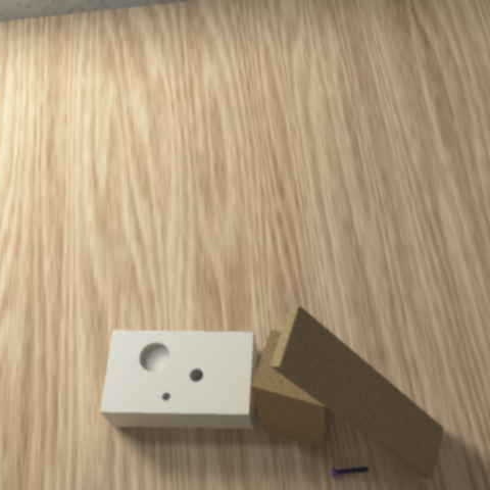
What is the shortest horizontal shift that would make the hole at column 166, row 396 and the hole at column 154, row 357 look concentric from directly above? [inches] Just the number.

1.6

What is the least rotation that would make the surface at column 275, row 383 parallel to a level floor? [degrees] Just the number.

0

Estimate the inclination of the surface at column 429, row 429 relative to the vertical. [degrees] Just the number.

34

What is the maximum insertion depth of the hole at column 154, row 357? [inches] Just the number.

0.3

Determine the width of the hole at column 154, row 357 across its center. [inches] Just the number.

1.2

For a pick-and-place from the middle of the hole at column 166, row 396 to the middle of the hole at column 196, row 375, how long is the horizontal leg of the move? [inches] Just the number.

1.3

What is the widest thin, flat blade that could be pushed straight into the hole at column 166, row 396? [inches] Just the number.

0.3

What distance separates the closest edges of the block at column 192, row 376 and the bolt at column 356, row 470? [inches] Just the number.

3.4

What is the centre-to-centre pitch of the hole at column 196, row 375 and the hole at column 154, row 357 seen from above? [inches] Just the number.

1.8

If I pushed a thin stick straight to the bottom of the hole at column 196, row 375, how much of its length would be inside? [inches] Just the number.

1.0

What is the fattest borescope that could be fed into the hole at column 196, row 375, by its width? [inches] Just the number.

0.5

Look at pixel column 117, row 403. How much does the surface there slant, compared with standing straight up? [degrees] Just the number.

90

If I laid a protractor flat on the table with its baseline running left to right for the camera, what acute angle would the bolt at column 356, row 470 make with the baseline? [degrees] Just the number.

3

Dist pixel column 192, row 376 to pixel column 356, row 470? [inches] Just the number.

7.1

